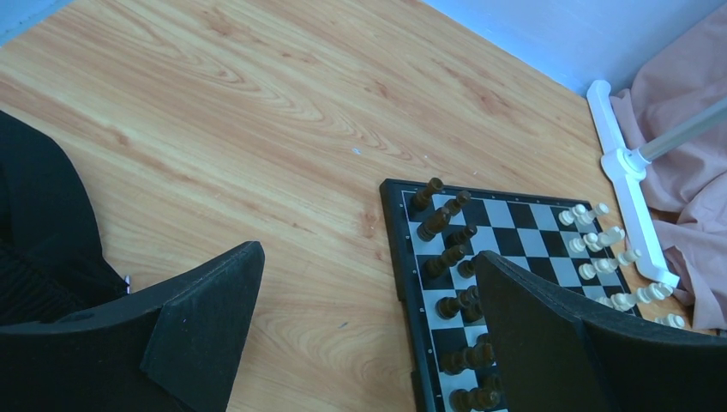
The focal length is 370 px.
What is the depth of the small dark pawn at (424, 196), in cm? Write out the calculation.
Actual size ≈ 3.5 cm
Opposite edges: (415, 208), (439, 178)
Apparent size = √((439 − 415)² + (208 − 178)²) = 38 px
Distance from the camera = focal length × actual size / apparent size = 370 × 3.5 / 38 = 34.1 cm
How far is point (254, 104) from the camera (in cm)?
35.1
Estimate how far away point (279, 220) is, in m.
0.304
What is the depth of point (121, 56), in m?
0.320
